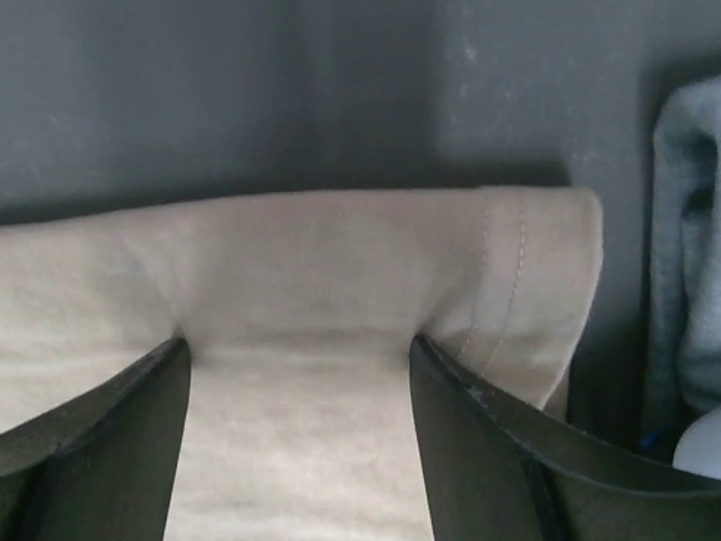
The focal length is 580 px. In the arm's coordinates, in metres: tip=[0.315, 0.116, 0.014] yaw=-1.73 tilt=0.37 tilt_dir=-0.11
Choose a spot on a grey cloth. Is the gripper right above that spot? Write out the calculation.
Grey cloth: at (718, 212)
Spot straight below the gripper: (298, 348)
Error right in the image: about 0.079 m
Error up in the image: about 0.048 m
Image right, in the arm's axes = (cos(yaw), sin(yaw)) = (cos(-1.73), sin(-1.73)) = (-0.159, -0.987)
Image up, in the arm's axes = (-sin(yaw), cos(yaw)) = (0.987, -0.159)
Move = error right * image right + error up * image up = 0.079 * (-0.159, -0.987) + 0.048 * (0.987, -0.159) = (0.035, -0.086) m
New position = tip + move = (0.315, 0.116) + (0.035, -0.086) = (0.350, 0.030) m
Distance to move = sqrt(0.035^2 + (-0.086)^2) = 0.093 m
Lined up (within 0.02 m)? 0.093 >= 0.02, so no
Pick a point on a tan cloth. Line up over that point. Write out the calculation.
Tan cloth: at (299, 294)
Spot straight below the gripper: (298, 348)
Error right in the image: about 0.000 m
Error up in the image: about 0.017 m
Image right, in the arm's axes = (cos(yaw), sin(yaw)) = (cos(-1.73), sin(-1.73)) = (-0.159, -0.987)
Image up, in the arm's axes = (-sin(yaw), cos(yaw)) = (0.987, -0.159)
Move = error right * image right + error up * image up = 0.000 * (-0.159, -0.987) + 0.017 * (0.987, -0.159) = (0.017, -0.003) m
New position = tip + move = (0.315, 0.116) + (0.017, -0.003) = (0.332, 0.113) m
Distance to move = sqrt(0.017^2 + (-0.003)^2) = 0.017 m
Lined up before moving (within 0.02 m)? 0.017 < 0.02, so yes
